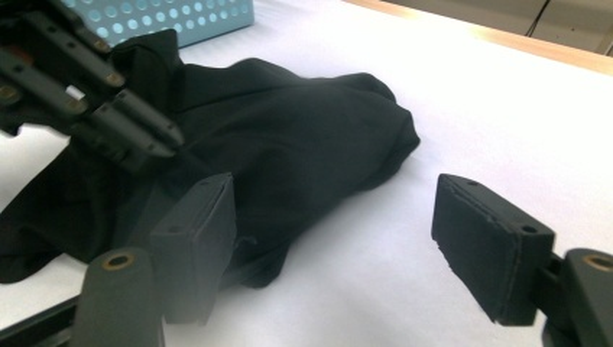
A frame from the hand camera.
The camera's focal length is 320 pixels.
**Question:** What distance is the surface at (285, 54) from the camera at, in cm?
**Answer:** 34.6 centimetres

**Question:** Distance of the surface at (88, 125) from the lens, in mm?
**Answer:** 147 millimetres

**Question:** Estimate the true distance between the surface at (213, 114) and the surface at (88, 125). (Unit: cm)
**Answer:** 6.0 centimetres

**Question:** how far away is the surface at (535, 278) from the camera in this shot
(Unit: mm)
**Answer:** 67 millimetres

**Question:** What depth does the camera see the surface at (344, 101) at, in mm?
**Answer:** 186 millimetres

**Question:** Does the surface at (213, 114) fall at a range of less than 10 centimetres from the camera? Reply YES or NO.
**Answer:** NO

